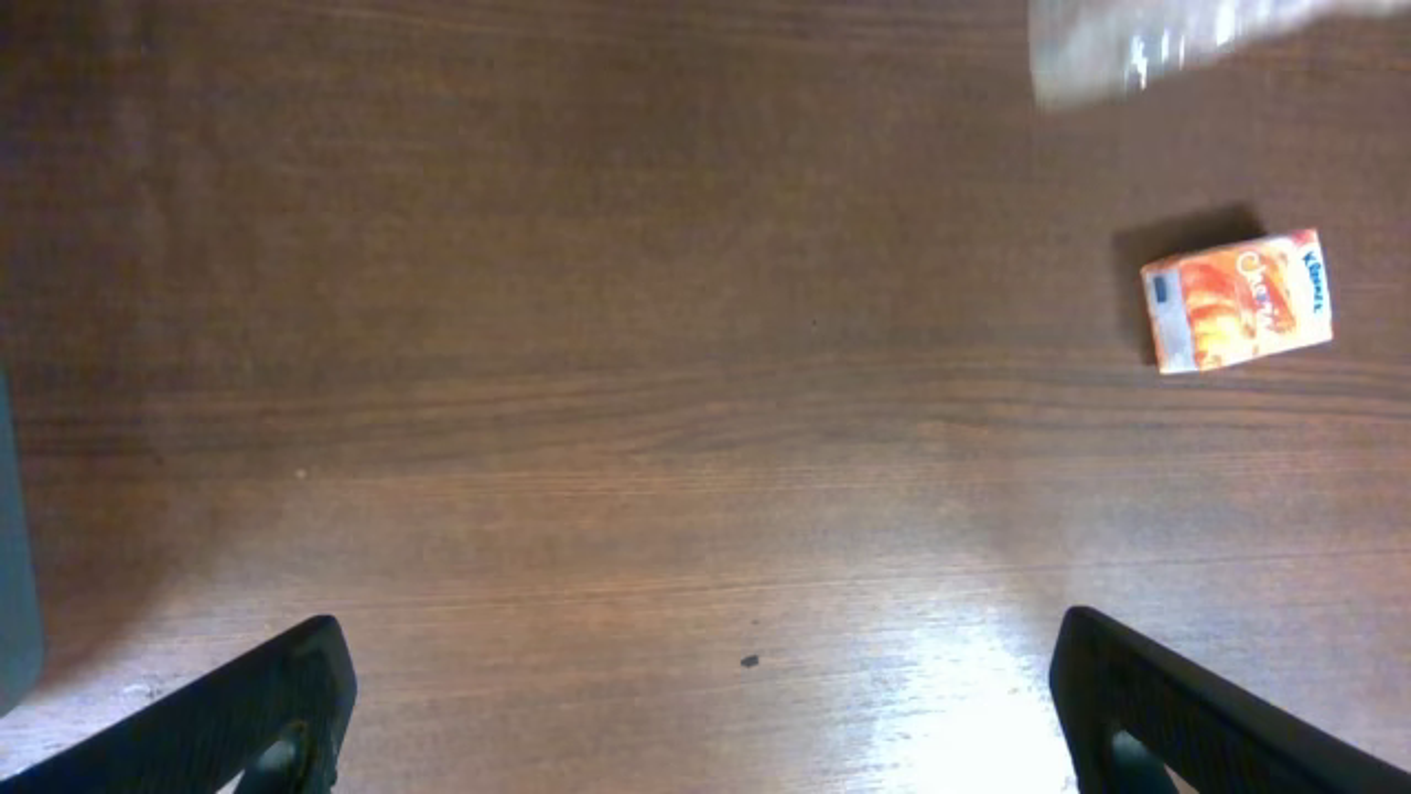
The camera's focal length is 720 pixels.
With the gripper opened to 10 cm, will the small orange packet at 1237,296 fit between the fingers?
Yes.
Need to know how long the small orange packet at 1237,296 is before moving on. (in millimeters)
close to 79 mm
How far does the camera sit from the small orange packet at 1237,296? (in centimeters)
I'd say 31.8 cm.
